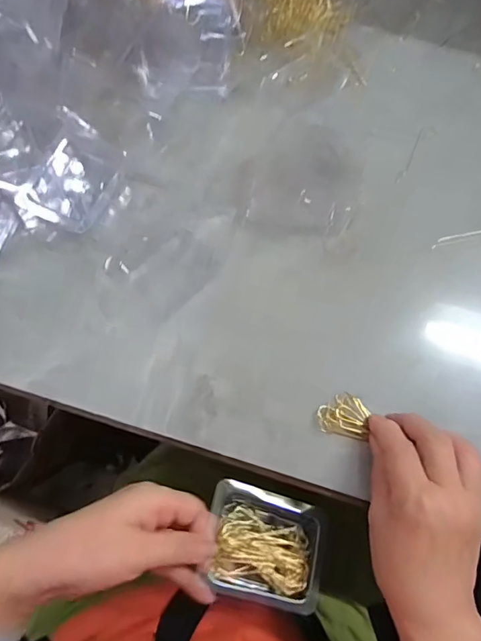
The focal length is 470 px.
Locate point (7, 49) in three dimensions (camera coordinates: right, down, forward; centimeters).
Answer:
(-20.5, -23.6, 42.4)

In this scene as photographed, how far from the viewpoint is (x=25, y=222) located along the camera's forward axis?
0.404m

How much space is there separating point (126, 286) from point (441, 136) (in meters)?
0.321

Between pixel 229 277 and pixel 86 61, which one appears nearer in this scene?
pixel 229 277

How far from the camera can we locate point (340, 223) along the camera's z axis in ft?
1.351

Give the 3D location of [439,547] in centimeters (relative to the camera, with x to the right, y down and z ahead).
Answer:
(12.4, 14.2, 28.4)

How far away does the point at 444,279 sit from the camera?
1.325ft

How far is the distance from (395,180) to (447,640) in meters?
0.357

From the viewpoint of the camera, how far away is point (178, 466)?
0.533 m

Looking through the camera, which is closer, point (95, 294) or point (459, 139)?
point (95, 294)

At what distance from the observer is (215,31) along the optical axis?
1.465ft

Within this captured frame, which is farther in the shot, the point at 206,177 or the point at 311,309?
the point at 206,177

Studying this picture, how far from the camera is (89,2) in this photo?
1.408ft

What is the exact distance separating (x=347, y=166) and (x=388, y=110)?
0.077 metres

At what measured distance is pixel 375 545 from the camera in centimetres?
30.8

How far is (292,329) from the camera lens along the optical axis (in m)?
0.388

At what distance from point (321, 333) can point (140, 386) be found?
0.153m

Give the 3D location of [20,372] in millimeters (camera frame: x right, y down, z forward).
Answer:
(-179, 43, 371)

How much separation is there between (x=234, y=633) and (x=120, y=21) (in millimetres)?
531

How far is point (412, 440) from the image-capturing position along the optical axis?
1.039 ft

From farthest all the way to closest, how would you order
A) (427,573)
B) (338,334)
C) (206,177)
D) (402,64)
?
1. (402,64)
2. (206,177)
3. (338,334)
4. (427,573)

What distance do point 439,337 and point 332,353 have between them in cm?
8.8

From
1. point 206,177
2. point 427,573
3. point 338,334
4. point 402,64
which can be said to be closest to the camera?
point 427,573
